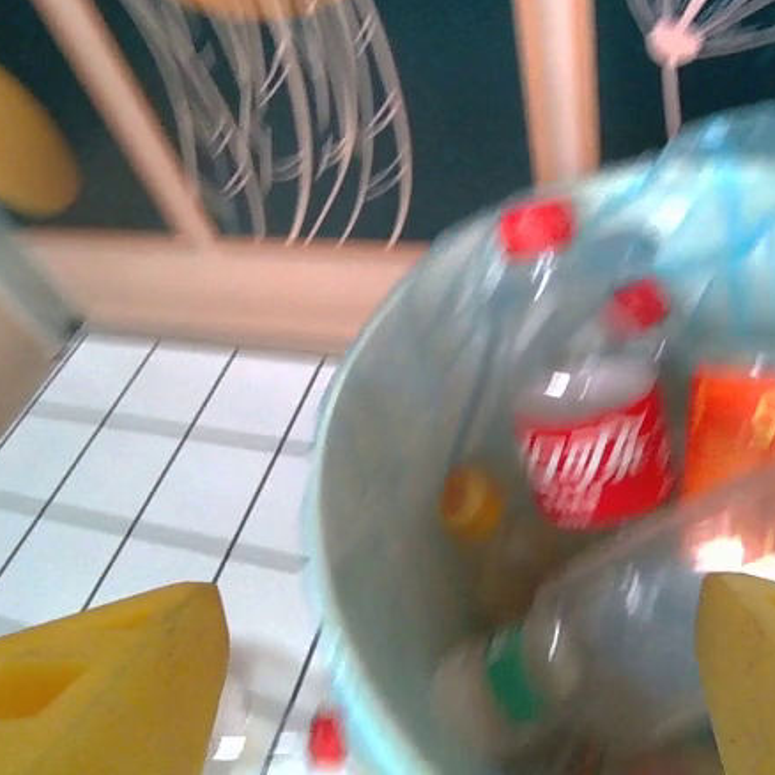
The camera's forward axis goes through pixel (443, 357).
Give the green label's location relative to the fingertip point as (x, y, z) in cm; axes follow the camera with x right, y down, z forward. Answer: (2.3, 8.1, 14.4)
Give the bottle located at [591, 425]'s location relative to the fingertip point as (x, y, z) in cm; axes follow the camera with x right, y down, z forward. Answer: (5.4, -0.9, 17.4)
